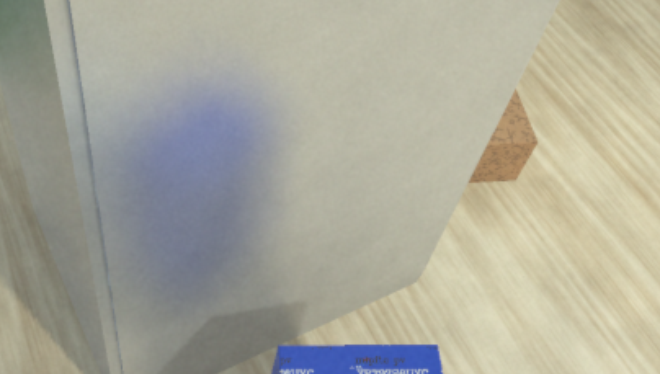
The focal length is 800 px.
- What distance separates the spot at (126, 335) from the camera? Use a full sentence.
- Looking through the camera, the spot at (126, 335) is about 47.4 centimetres away.
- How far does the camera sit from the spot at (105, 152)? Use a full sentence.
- Looking through the camera, the spot at (105, 152) is about 32.7 centimetres away.
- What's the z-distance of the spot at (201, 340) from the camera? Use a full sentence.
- Relative to the camera, the spot at (201, 340) sits at a depth of 54.0 centimetres.
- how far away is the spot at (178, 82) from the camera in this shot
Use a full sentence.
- The image puts the spot at (178, 82) at a depth of 31.7 centimetres.
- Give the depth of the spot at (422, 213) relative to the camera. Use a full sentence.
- The distance between the lens and the spot at (422, 213) is 56.4 centimetres.
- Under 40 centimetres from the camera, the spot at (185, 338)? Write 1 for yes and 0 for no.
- 0
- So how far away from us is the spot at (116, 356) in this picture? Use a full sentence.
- Measured from the camera, the spot at (116, 356) is 49.9 centimetres away.
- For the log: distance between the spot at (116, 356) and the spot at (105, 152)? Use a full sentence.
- The spot at (105, 152) lies at a distance from the spot at (116, 356) of about 21.5 centimetres.
